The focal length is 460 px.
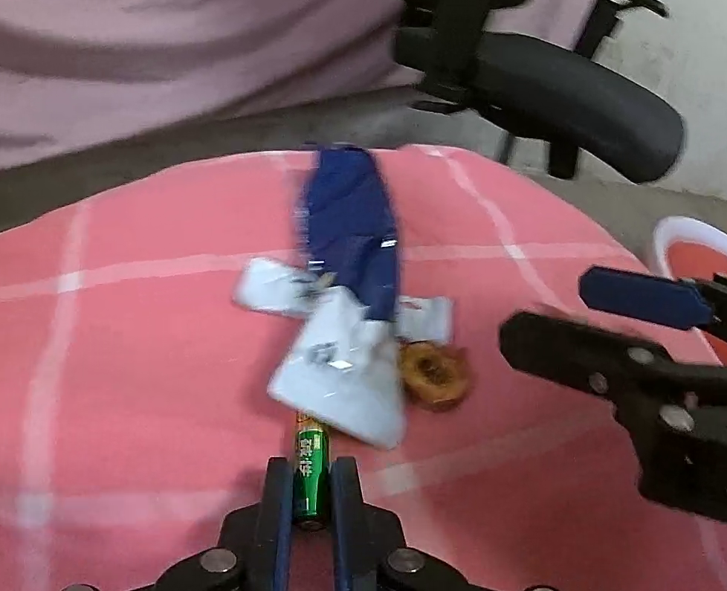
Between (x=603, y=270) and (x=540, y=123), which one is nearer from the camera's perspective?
(x=603, y=270)

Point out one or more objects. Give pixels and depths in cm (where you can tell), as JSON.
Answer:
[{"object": "pink checked cloth", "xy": [80, 413], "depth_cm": 11.5}, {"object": "green battery", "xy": [312, 450], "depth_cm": 11.9}, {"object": "brown ring-shaped scrap", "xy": [433, 372]}, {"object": "long blue wrapper", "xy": [351, 227], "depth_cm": 17.7}]

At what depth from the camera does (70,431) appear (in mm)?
110

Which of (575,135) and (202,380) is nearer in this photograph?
(202,380)

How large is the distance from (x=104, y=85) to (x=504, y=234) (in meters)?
0.81

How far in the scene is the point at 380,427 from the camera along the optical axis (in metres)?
0.13

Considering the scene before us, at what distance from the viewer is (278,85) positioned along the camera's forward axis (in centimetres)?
86.4

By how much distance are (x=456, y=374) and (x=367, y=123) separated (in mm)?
1043

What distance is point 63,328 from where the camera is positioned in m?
0.14

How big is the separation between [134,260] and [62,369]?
0.06 m

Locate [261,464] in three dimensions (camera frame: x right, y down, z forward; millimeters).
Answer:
(-28, 47, 118)

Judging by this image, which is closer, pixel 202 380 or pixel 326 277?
pixel 202 380

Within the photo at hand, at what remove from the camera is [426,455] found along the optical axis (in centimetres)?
13.1

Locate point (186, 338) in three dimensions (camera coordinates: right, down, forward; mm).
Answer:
(-60, 14, 147)

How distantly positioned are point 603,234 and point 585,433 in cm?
17.4

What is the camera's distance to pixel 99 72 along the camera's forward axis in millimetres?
677

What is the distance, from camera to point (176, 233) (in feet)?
0.62

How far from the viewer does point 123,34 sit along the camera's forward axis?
2.143ft
